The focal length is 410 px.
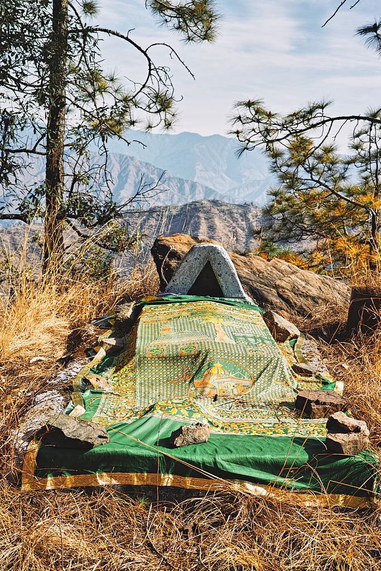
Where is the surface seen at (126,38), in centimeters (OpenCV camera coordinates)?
(-63, -244, 405)

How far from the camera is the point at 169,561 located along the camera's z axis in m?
1.44

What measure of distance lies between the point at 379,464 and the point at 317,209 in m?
4.85

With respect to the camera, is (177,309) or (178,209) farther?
(178,209)

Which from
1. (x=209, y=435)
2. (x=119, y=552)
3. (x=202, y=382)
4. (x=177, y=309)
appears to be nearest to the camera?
(x=119, y=552)

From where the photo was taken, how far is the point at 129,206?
15.0 ft

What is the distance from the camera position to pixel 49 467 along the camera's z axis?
66.6 inches

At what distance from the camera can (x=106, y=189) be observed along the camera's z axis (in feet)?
15.0

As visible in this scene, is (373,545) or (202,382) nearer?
(373,545)

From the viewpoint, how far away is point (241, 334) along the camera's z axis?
269 centimetres

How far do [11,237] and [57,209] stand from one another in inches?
571

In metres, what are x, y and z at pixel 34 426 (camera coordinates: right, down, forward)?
(-0.75, 0.68, 1.98)

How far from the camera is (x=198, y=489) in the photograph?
66.1 inches

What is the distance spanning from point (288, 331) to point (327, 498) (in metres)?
1.55

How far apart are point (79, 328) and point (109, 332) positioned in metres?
0.27

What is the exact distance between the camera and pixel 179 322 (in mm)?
2777

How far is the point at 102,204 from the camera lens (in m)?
4.40

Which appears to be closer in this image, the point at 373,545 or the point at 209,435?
the point at 373,545

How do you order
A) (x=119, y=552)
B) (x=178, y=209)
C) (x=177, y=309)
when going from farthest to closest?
(x=178, y=209) → (x=177, y=309) → (x=119, y=552)

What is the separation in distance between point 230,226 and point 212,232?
210 cm

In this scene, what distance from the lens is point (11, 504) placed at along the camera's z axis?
1.59 m

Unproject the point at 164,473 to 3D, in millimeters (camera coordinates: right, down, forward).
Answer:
(-105, 772, 1690)

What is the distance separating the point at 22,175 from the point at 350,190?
14.8 ft
